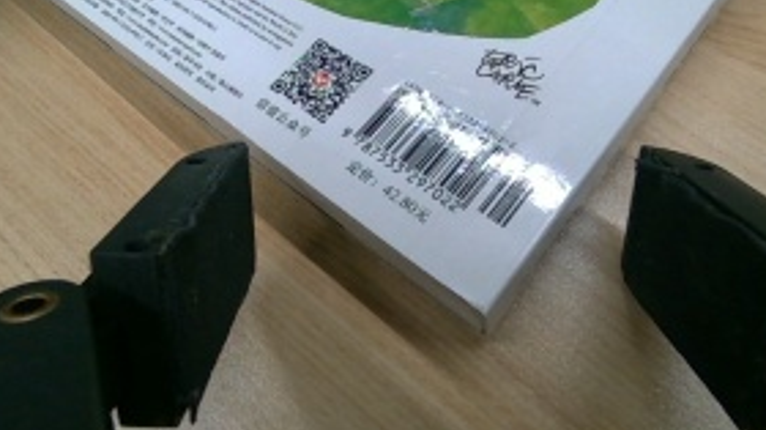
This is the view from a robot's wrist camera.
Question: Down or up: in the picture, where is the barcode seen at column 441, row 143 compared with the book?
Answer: down

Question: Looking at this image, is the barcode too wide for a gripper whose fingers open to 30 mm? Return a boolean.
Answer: False

